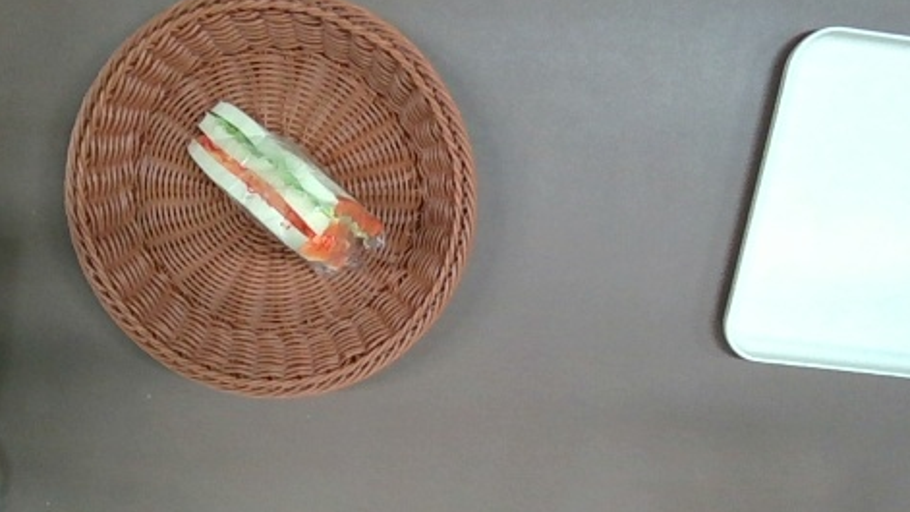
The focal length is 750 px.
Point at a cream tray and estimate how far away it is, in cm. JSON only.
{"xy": [872, 203], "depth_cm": 60.4}
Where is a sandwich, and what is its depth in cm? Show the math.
Pixel: (283, 188)
Endpoints: (257, 221), (310, 162)
Size in pixels = √((310 - 257)² + (221 - 162)²) = 79 px
True size ≈ 5.7 cm
Depth = focal length · true size / size in pixels = 750 · 5.7 / 79 = 54.1 cm
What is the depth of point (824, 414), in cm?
64.6
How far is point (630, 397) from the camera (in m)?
0.64
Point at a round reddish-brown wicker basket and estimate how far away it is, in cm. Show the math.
Pixel: (157, 290)
Endpoints: (66, 192), (476, 192)
Size in pixels = 476 - 66 = 410 px
True size ≈ 29.7 cm
Depth = focal length · true size / size in pixels = 750 · 29.7 / 410 = 54.3 cm
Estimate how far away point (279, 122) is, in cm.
57.2
